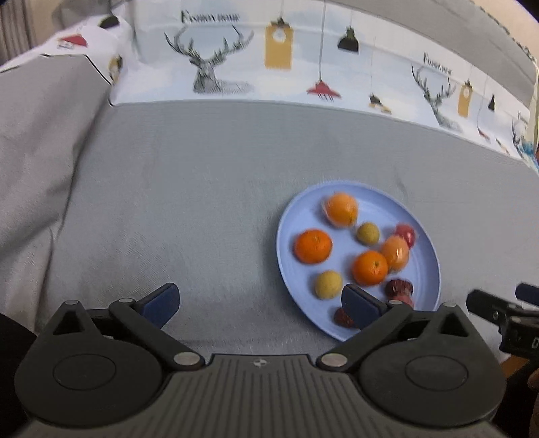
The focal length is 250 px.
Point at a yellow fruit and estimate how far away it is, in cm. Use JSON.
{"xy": [328, 286], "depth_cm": 22.4}
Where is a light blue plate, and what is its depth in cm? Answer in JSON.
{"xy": [304, 213], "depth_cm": 28.3}
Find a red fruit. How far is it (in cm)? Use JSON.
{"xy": [403, 230], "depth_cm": 26.5}
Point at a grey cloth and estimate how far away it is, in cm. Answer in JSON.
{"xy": [71, 90], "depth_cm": 24.3}
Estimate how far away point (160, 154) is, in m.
0.324
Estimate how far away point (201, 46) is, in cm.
43.5
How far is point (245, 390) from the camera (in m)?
0.050
